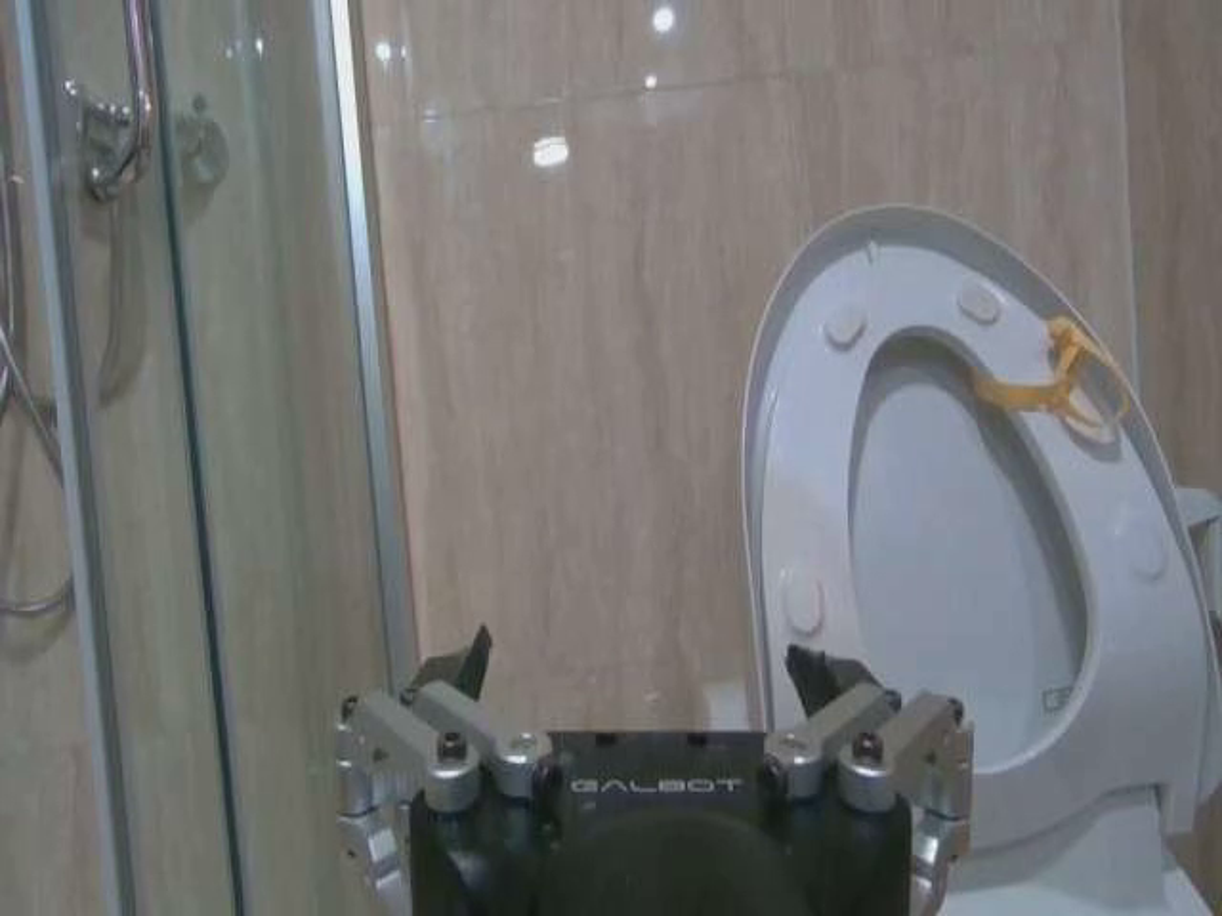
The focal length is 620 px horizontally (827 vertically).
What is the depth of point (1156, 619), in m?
0.513
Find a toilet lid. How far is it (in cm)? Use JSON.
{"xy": [948, 539], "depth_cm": 59.2}
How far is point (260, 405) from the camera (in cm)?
58.7
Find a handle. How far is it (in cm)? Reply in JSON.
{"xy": [117, 170], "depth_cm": 42.8}
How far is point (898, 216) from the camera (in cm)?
62.9
